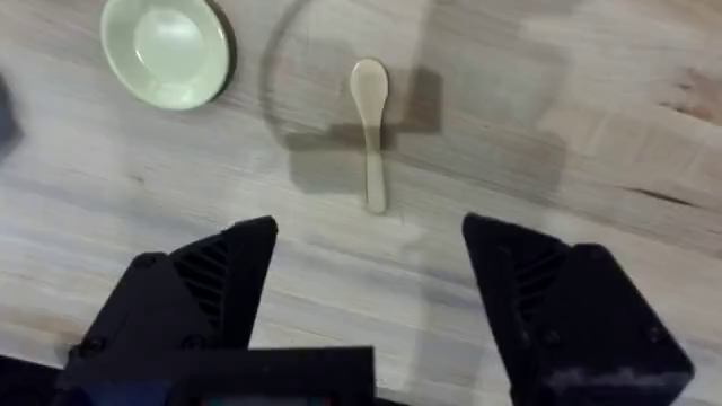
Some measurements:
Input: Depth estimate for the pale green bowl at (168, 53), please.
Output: 26.6 cm
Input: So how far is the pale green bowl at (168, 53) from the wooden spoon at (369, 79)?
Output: 13.1 cm
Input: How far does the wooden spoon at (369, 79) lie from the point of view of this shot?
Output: 27.0 cm
